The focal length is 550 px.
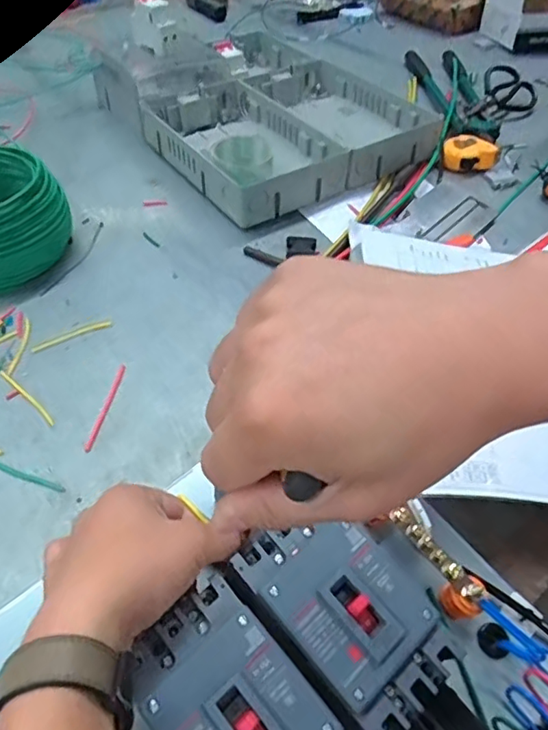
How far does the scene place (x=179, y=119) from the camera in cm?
87.1

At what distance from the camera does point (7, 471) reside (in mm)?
484

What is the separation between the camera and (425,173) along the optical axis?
2.659 feet

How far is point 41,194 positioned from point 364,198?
0.420 m

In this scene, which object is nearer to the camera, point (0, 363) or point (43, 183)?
point (0, 363)

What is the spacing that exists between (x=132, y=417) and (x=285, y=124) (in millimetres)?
537

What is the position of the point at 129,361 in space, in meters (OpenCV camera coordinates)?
(-0.150, -0.004, 0.570)

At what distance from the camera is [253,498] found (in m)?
0.223

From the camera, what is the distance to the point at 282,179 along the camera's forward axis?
69.0 centimetres

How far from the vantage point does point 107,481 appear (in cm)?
47.9

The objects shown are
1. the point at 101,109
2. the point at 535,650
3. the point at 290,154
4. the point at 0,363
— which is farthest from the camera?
the point at 101,109

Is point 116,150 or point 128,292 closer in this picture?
point 128,292

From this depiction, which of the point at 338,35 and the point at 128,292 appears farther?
the point at 338,35

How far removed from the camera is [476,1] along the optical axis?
3.818ft

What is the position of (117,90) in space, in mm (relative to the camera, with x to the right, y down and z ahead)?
(-266, -467, 932)

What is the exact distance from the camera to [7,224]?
624mm

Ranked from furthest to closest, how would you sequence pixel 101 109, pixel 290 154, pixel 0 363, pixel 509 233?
1. pixel 101 109
2. pixel 290 154
3. pixel 509 233
4. pixel 0 363

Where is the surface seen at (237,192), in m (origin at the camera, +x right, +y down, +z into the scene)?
(-0.046, -0.217, 0.690)

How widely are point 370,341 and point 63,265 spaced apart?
57.4 centimetres

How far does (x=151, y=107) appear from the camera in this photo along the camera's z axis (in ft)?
2.781

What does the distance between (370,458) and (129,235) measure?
60.7cm

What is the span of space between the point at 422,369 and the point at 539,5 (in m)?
1.265

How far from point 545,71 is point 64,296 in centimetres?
101.3
